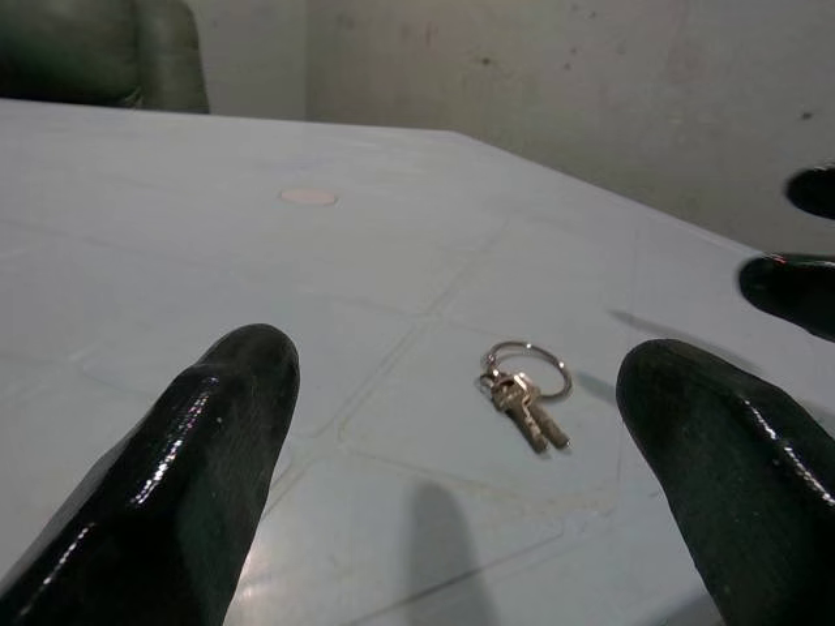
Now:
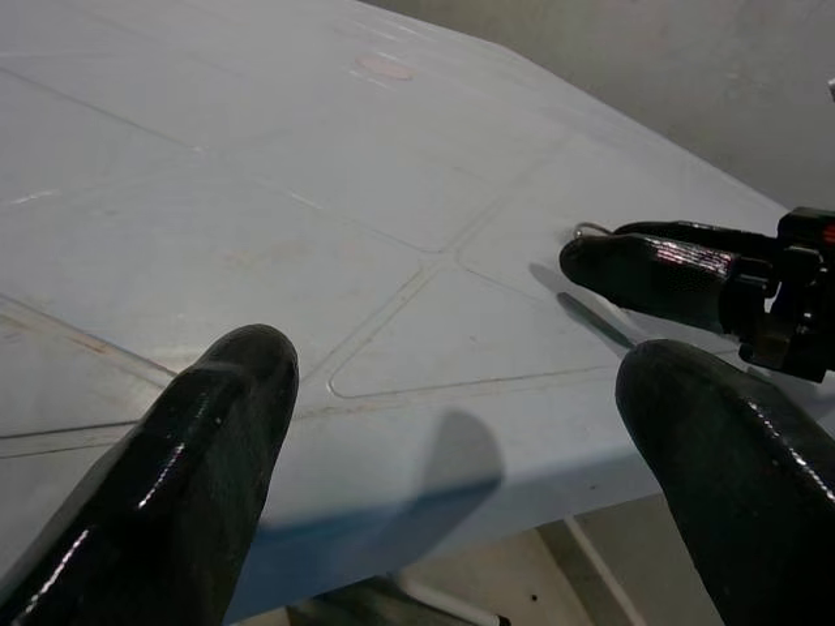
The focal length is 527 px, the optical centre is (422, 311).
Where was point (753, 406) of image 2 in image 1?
on the gripper
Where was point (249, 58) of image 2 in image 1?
[155, 225]
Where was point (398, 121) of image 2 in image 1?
[305, 260]
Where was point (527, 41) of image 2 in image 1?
[476, 122]
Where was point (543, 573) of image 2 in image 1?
out of view
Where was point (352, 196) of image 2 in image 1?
hidden
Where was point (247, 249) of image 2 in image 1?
hidden
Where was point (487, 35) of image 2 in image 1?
[438, 123]
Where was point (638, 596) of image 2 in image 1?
out of view
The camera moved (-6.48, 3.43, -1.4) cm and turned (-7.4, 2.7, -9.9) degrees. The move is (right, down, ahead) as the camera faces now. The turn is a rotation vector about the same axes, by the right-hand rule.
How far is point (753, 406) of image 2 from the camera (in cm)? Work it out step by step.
In image 1: it moves with the camera, so can't triangulate
Depth by eye ≈ 7.0 cm
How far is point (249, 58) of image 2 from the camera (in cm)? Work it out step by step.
In image 1: (155, 225)
Lens distortion: small
With the camera's turn undone = (155, 225) rotated by (7.4, -2.7, 9.9) degrees = (139, 100)
Parallax in x = 139 - 249 = -110 px
Pixels from centre = 139 - 422 = -283 px
Depth = (focal length × move right - pixels from centre × move ahead) / parallax = (527 × (-6.48) - (-283) × (-1.4)) / (-110) = (-3414.96 - 396.2) / (-110) = -3811.16 / (-110) = 34.6 cm
